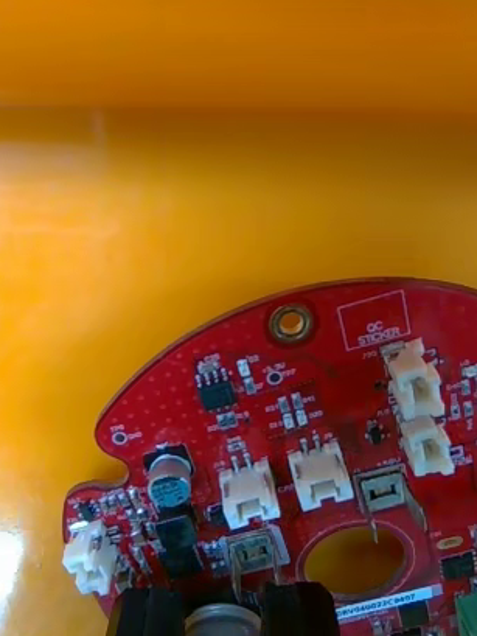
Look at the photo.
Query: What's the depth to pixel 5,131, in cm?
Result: approx. 9 centimetres
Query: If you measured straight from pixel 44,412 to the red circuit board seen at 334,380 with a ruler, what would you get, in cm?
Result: approx. 5 centimetres
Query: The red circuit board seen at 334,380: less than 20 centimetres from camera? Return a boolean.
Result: true
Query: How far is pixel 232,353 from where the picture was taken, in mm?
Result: approx. 97 millimetres
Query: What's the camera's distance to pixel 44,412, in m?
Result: approx. 0.10 metres
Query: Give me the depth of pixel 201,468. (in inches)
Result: approx. 4 inches
